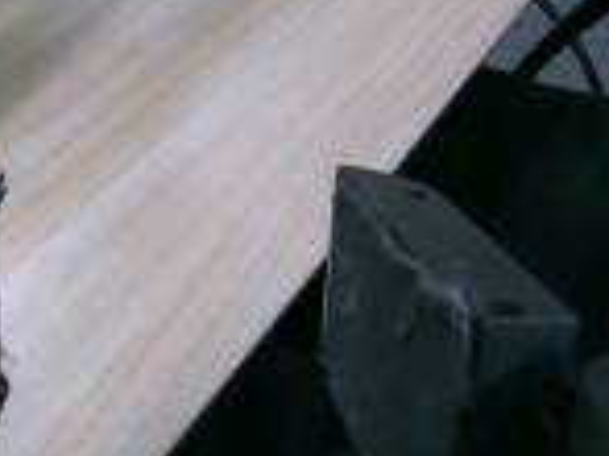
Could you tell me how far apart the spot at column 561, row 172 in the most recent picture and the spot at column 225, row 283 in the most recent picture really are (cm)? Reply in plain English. Taking depth into account, the spot at column 561, row 172 in the most recent picture and the spot at column 225, row 283 in the most recent picture are 18.4 centimeters apart.
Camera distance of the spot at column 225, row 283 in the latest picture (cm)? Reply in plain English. The spot at column 225, row 283 in the latest picture has a depth from the camera of 17.7 centimeters.
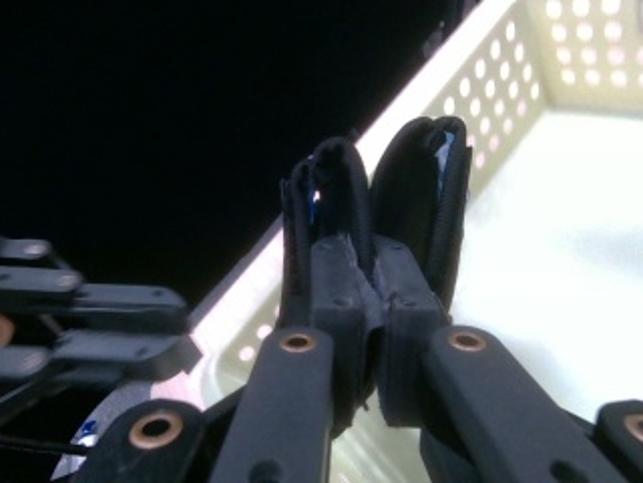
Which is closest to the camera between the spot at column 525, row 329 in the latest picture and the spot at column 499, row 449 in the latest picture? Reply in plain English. Between the spot at column 525, row 329 in the latest picture and the spot at column 499, row 449 in the latest picture, the one more in the foreground is the spot at column 499, row 449 in the latest picture.
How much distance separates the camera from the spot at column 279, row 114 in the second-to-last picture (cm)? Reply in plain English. The distance between the lens and the spot at column 279, row 114 in the second-to-last picture is 20.2 centimeters.
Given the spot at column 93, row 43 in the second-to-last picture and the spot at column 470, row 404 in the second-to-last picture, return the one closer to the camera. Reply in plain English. For the spot at column 93, row 43 in the second-to-last picture versus the spot at column 470, row 404 in the second-to-last picture, closer to the camera is the spot at column 470, row 404 in the second-to-last picture.
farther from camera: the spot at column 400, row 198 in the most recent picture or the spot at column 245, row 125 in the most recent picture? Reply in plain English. Of the spot at column 400, row 198 in the most recent picture and the spot at column 245, row 125 in the most recent picture, the one farther from the camera is the spot at column 245, row 125 in the most recent picture.
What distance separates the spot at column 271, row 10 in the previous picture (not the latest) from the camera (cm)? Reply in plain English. The spot at column 271, row 10 in the previous picture (not the latest) appears at a camera distance of 21.6 centimeters.
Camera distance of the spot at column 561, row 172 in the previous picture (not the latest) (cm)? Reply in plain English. Relative to the camera, the spot at column 561, row 172 in the previous picture (not the latest) sits at a depth of 32.9 centimeters.
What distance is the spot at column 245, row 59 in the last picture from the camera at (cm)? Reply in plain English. The z-distance from the camera to the spot at column 245, row 59 in the last picture is 49.0 centimeters.
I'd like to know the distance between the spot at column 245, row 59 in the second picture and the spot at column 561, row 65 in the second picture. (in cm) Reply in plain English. Measured point to point, the spot at column 245, row 59 in the second picture and the spot at column 561, row 65 in the second picture are 33.4 centimeters apart.
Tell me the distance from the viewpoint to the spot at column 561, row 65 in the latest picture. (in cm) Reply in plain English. The distance from the camera to the spot at column 561, row 65 in the latest picture is 27.2 centimeters.
